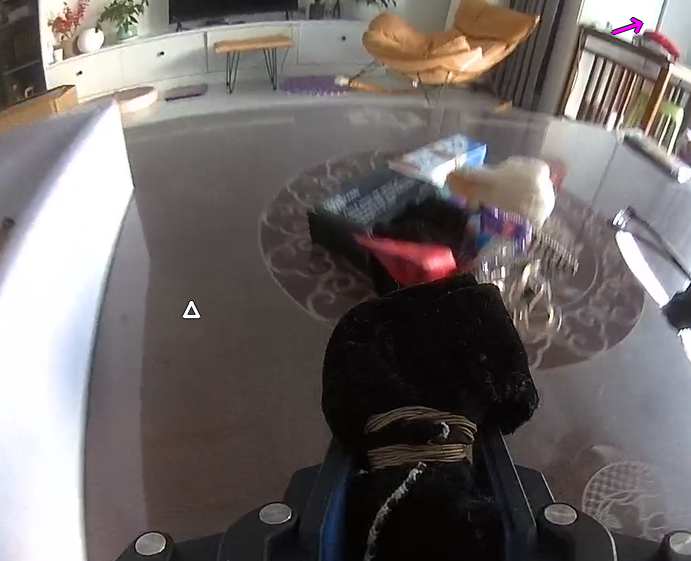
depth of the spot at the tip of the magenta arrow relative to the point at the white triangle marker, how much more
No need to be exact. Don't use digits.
one thousand seven hundred eight millimetres

